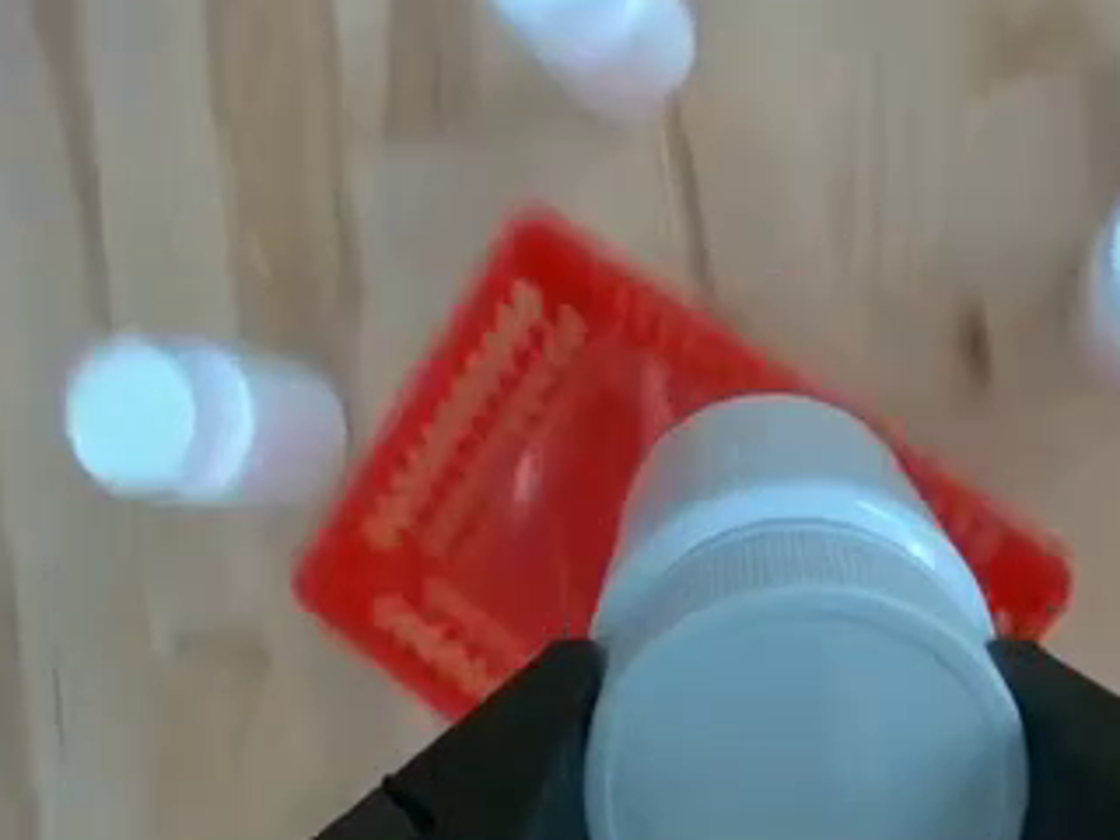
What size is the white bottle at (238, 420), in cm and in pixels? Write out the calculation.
Actual span ~ 7.4 cm
Endpoints: (68, 420), (344, 420)
Span in pixels = 344 - 68 = 276 px
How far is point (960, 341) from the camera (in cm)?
30.0
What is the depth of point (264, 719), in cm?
34.2
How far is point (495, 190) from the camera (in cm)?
32.7
